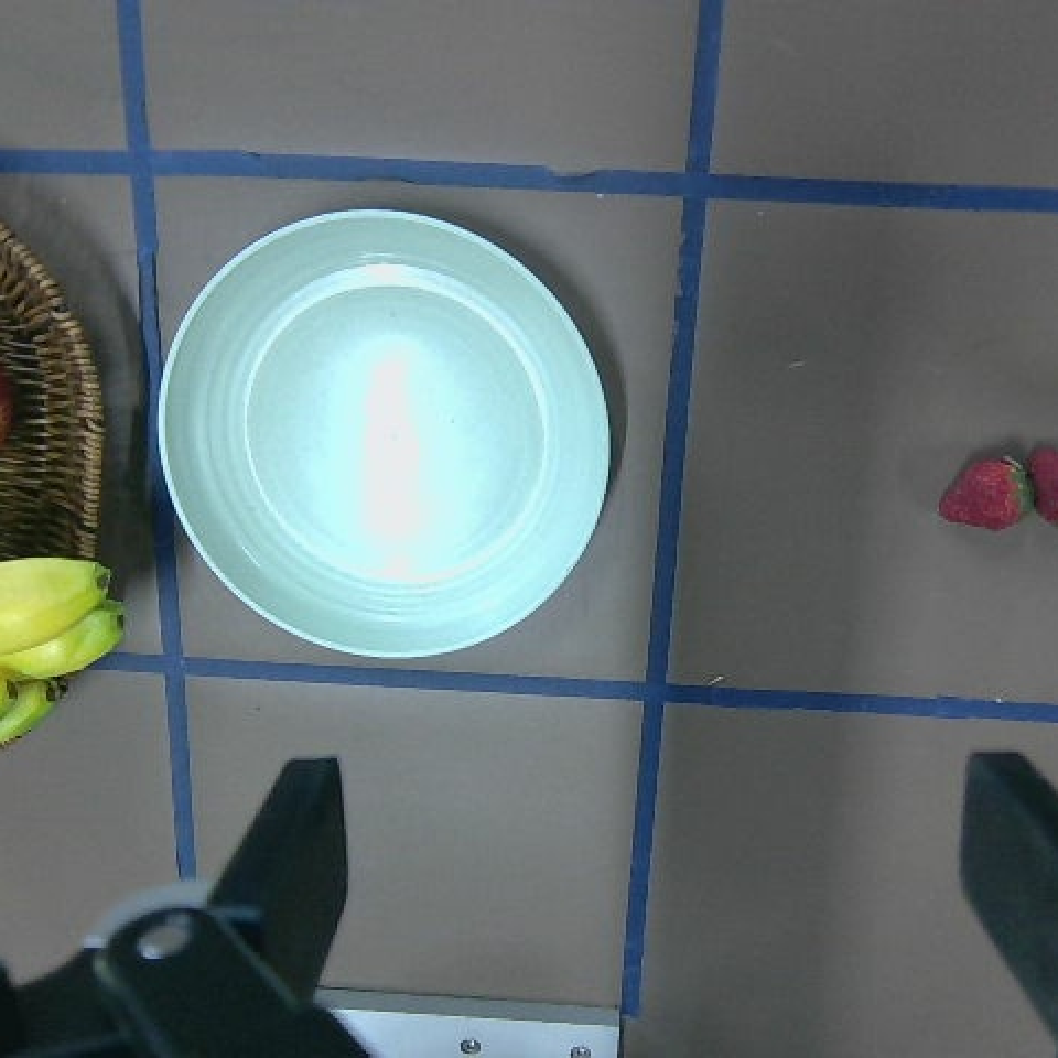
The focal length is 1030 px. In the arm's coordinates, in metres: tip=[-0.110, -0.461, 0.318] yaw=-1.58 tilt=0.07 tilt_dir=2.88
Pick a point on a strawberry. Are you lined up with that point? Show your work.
Strawberry: at (988, 497)
Where the gripper would land: (630, 421)
Offset right in the picture ~ 0.155 m
Offset up in the picture ~ -0.031 m
Picture right, in the arm's axes = (cos(yaw), sin(yaw)) = (cos(-1.58), sin(-1.58)) = (-0.009, -1.000)
Picture up, in the arm's axes = (-sin(yaw), cos(yaw)) = (1.000, -0.009)
Move = offset right * picture right + offset up * picture up = 0.155 * (-0.009, -1.000) + (-0.031) * (1.000, -0.009) = (-0.032, -0.155) m
New position = tip + move = (-0.110, -0.461) + (-0.032, -0.155) = (-0.142, -0.616) m
Distance to move = sqrt((-0.032)**2 + (-0.155)**2) = 0.158 m
Lined up (within 0.02 m)? 0.158 >= 0.02, so no
